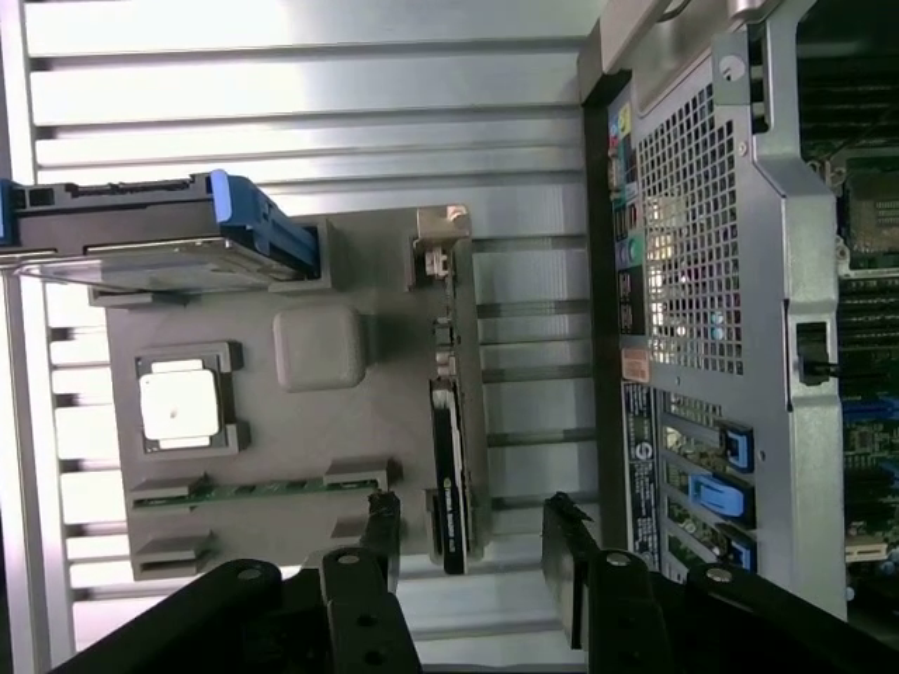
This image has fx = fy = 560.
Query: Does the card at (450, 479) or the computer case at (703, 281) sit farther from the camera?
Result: The card.
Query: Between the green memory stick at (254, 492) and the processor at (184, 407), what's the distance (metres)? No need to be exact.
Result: About 0.06 metres, straight-line.
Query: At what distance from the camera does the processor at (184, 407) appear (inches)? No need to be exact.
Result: Close to 12 inches.
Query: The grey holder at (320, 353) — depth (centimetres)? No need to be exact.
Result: About 19 centimetres.
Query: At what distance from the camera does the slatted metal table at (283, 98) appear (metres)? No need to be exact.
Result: Its depth is about 0.33 metres.
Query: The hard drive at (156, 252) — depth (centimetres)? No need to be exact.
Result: Estimated at 18 centimetres.
